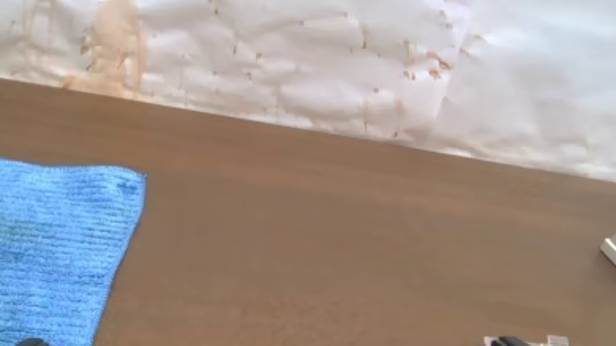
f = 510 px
Distance of the point at (179,111) from the lens? (in millimeters)
596 millimeters
What distance separates the point at (422,334) from the camera? (in millimeters)
369 millimeters
Checking: how far is the point at (422,334) from the point at (179,111)? (in millimeters)
375 millimeters
Tell me the distance from the viewpoint to the point at (613,135). (in millimeters)
705 millimeters
What's the camera's distance to the point at (54,43)? (in millimeters)
559 millimeters
Check which of the point at (52,135) and the point at (234,38) is farther from the camera.
The point at (234,38)
What's the camera depth reading for the point at (190,114)? (in millimeters)
599 millimeters
